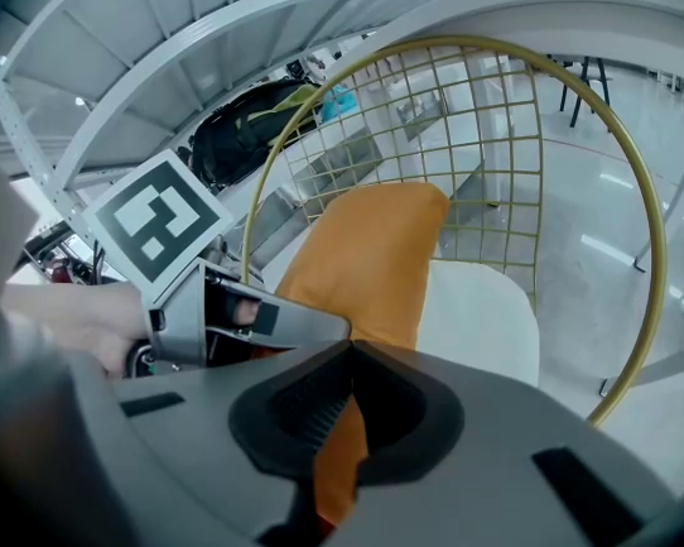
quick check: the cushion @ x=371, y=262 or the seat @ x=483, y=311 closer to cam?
the cushion
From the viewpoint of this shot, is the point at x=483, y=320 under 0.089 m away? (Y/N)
N
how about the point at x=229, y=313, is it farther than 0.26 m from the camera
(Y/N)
N
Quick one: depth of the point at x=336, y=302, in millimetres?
approx. 155 mm
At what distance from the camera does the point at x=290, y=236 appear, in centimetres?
approx. 113.2 cm
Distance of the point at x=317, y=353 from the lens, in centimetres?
approx. 9.5 cm
